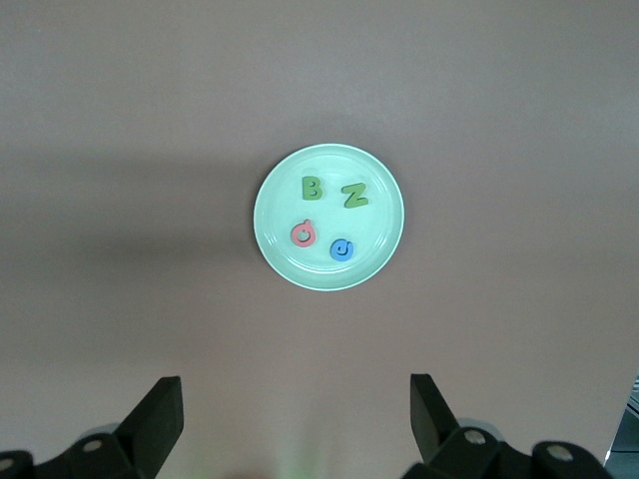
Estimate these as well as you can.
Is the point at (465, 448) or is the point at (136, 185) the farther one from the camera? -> That would be the point at (136, 185).
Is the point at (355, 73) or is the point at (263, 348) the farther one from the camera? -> That would be the point at (263, 348).
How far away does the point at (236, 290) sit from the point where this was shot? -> Estimated at 54.8 centimetres.
